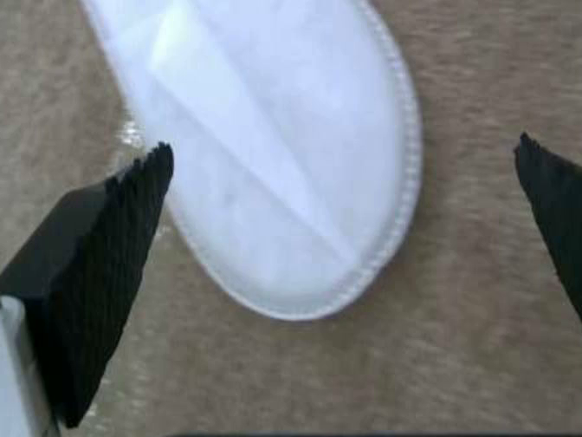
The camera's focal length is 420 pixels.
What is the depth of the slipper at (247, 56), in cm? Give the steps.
Real size: about 11.9 cm
Edges: (128, 108), (369, 3)
Size in the image = sqrt((369 - 128)^2 + (108 - 3)^2) = 263 px
Depth = focal length * real size / size in the image = 420 * 11.9 / 263 = 19.0 cm
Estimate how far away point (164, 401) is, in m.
0.179
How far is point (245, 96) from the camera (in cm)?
18.0
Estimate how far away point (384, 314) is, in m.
0.160
